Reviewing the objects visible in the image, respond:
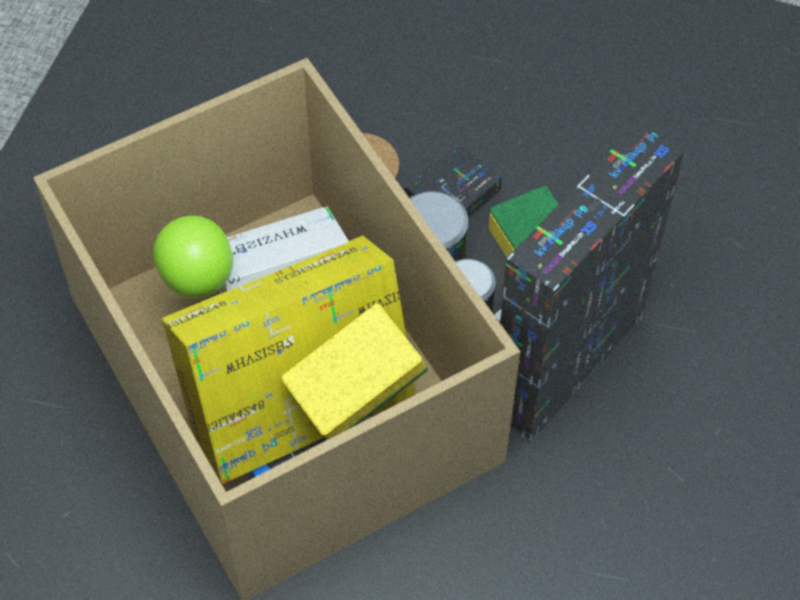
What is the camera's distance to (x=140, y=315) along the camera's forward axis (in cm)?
168.5

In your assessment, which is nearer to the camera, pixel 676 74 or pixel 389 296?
pixel 389 296

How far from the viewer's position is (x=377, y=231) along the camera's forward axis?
5.284 feet

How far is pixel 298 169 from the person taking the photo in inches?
67.71

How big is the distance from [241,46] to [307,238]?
396 mm

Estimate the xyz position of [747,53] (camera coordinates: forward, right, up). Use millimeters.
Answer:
(1888, 418, 296)

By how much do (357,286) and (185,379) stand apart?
0.182 metres

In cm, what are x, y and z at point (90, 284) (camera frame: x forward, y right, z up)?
(147.9, -29.1, 1.5)

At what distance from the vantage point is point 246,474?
1.567m

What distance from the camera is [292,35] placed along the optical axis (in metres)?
1.902

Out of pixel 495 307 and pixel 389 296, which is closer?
pixel 389 296

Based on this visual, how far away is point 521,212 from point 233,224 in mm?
317

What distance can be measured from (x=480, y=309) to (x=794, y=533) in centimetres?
40.6

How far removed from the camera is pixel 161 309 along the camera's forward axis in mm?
1689

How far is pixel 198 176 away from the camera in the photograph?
1634 mm

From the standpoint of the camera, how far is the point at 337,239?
5.206 ft

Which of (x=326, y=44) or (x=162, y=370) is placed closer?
(x=162, y=370)
